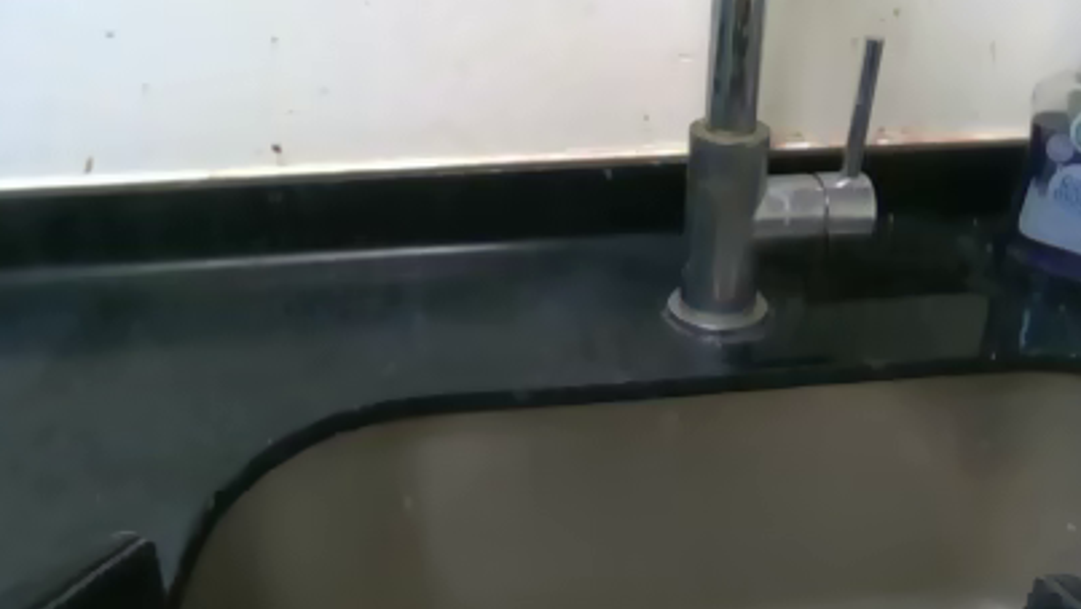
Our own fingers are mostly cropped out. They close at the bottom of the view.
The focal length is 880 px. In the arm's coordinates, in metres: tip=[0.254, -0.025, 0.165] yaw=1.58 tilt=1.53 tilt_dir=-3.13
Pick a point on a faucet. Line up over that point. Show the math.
Faucet: at (749, 207)
Going straight down, the gripper lands: below the picture
Error right in the picture: about 0.062 m
Error up in the picture: about 0.310 m
Picture right, in the arm's axes = (cos(yaw), sin(yaw)) = (cos(1.58), sin(1.58)) = (-0.009, 1.000)
Picture up, in the arm's axes = (-sin(yaw), cos(yaw)) = (-1.000, -0.009)
Move = error right * picture right + error up * picture up = 0.062 * (-0.009, 1.000) + 0.310 * (-1.000, -0.009) = (-0.311, 0.059) m
New position = tip + move = (0.254, -0.025) + (-0.311, 0.059) = (-0.057, 0.034) m
Distance to move = sqrt((-0.311)^2 + 0.059^2) = 0.317 m
Lined up already (within 0.02 m)? 0.317 >= 0.02, so no
